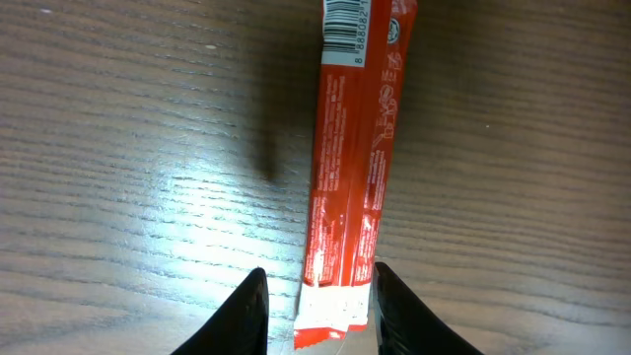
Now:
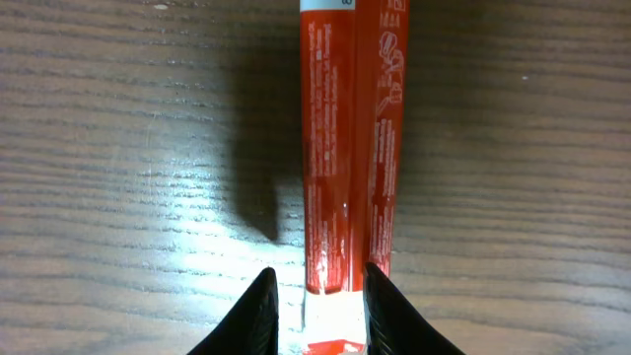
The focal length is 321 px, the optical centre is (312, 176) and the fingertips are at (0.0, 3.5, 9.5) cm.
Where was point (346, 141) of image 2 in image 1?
[348, 165]
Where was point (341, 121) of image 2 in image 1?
[345, 149]
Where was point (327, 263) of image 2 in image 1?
[323, 261]
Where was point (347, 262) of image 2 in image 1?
[339, 262]
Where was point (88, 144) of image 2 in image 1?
[134, 149]
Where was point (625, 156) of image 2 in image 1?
[560, 192]
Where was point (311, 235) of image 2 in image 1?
[312, 237]
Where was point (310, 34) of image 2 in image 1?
[328, 81]
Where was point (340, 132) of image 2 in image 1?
[344, 158]
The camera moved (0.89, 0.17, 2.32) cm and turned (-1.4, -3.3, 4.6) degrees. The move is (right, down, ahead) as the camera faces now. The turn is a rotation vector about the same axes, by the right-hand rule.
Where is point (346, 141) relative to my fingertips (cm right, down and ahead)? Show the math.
In image 1: (348, 165)
Lens distortion: small
Without the rotation = (348, 165) rotated by (1.4, 3.3, -4.6) degrees = (366, 153)
Shift in x = 366 − 346 = 20 px
Pixels from centre = 366 − 312 = 54 px
Depth = (focal length × move right − pixels from centre × move ahead) ÷ shift = (321 × 0.89 − 54 × 2.32) ÷ 20 = (285.69 − 125.28) ÷ 20 = 160.41 ÷ 20 = 8.0 cm
Right of the camera = (x − centre x) × depth ÷ focal length = (346 − 312) × 8.0 ÷ 321 = 0.8 cm
Down from the camera = (y − centre y) × depth ÷ focal length = (141 − 176) × 8.0 ÷ 321 = -0.9 cm
From the fingertips = (right, down, depth) − fingertips = (0.8, -0.9, 8.0) − (0.0, 3.5, 9.5) = (0.8, -4.4, -1.5) cm
Between the fingers? no
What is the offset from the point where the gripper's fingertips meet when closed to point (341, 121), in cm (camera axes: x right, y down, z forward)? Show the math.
In image 1: (345, 149)
Lens distortion: small
Without the rotation = (345, 149) rotated by (1.4, 3.3, -4.6) degrees = (361, 138)
Shift in x = 361 − 341 = 20 px
Pixels from centre = 361 − 312 = 49 px
Depth = (focal length × move right − pixels from centre × move ahead) ÷ shift = (321 × 0.89 − 49 × 2.32) ÷ 20 = (285.69 − 113.68) ÷ 20 = 172.01 ÷ 20 = 8.6 cm
Right of the camera = (x − centre x) × depth ÷ focal length = (341 − 312) × 8.6 ÷ 321 = 0.8 cm
Down from the camera = (y − centre y) × depth ÷ focal length = (121 − 176) × 8.6 ÷ 321 = -1.5 cm
From the fingertips = (right, down, depth) − fingertips = (0.8, -1.5, 8.6) − (0.0, 3.5, 9.5) = (0.8, -5.0, -0.9) cm
Between the fingers? no
